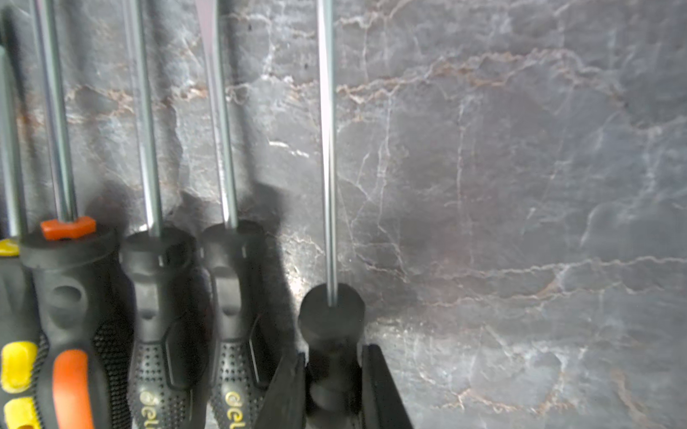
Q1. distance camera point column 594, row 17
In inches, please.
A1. about 3.1 inches

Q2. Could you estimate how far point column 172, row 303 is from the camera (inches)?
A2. about 3.8 inches

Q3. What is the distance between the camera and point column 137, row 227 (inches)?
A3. about 4.2 inches

